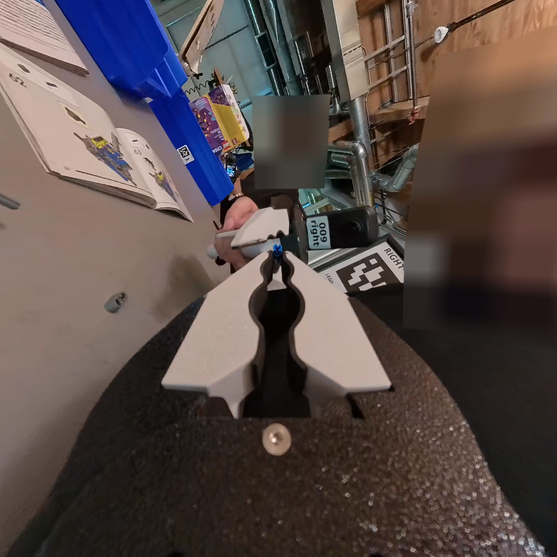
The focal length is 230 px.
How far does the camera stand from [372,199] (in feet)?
12.45

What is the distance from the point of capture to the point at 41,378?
0.331 ft

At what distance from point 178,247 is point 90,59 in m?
0.29

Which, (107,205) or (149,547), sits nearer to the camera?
(149,547)

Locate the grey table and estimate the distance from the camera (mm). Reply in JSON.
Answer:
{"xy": [75, 271], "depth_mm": 141}

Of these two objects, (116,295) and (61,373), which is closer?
(61,373)

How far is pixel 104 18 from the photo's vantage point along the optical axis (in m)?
0.30

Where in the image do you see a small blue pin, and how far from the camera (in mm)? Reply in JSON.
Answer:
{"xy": [276, 249], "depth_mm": 134}

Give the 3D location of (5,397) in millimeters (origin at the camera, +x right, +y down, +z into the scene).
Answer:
(-102, 45, 87)

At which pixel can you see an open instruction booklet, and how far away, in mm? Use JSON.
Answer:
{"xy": [90, 144], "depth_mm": 202}

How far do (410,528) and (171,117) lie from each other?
30.72 inches

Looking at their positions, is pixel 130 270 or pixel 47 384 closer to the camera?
pixel 47 384

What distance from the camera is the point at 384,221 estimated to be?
4086 mm

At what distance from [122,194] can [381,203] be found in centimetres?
439.0

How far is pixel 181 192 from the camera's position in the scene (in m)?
0.44

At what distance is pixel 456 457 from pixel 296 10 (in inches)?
256.14

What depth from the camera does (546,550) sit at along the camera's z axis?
143 mm

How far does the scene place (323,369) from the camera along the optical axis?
6.8 centimetres

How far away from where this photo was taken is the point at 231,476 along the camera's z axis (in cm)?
4.5

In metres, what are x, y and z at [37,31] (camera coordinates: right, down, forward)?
(-0.218, -0.223, 0.211)
